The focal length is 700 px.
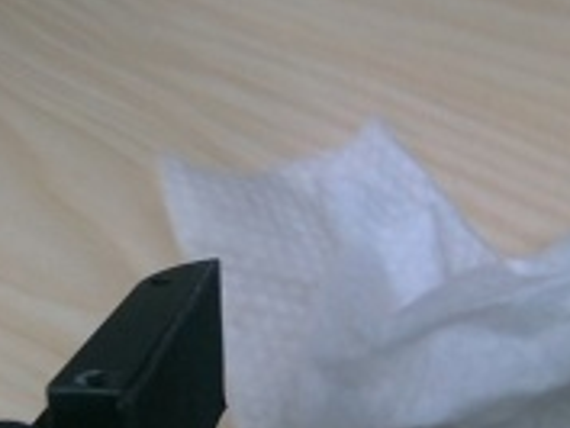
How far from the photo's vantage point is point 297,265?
151 mm

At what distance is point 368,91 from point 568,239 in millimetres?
63

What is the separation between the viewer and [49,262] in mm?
157

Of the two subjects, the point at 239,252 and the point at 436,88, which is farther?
the point at 436,88

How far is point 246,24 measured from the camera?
0.633 feet

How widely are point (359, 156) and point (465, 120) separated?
2.8 centimetres

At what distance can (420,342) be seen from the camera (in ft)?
0.36

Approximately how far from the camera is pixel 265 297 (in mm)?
147

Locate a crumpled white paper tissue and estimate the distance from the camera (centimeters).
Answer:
(433, 387), 10.7 centimeters

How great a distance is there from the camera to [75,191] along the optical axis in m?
0.17

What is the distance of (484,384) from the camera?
0.10 meters

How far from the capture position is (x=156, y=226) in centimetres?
16.0

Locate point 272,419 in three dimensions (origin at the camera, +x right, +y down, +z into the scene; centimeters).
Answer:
(-0.2, 4.0, 13.3)

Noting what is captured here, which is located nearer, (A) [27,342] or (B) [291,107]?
(A) [27,342]

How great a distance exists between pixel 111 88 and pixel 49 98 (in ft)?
0.05

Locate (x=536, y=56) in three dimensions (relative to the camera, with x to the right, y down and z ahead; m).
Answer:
(0.066, -0.041, 0.179)

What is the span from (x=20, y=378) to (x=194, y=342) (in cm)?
7.2
